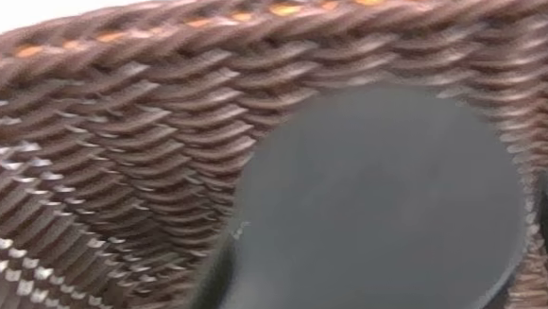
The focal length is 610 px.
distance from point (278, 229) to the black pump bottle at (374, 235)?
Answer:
1.0 centimeters.
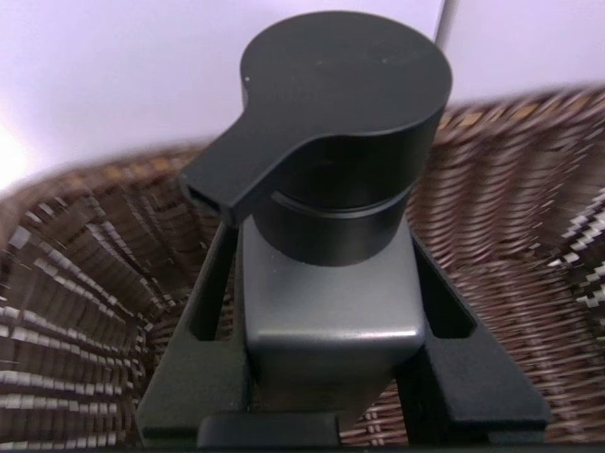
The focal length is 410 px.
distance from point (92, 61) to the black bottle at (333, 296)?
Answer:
12.5 centimeters.
